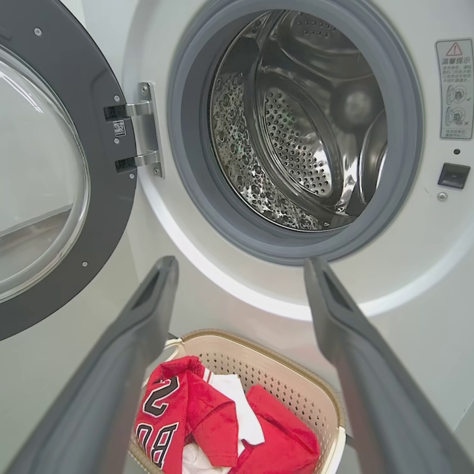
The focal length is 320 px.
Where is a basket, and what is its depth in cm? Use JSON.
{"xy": [230, 354], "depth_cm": 52.1}
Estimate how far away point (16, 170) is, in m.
0.347
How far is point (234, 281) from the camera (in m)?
0.490
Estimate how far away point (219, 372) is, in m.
0.545
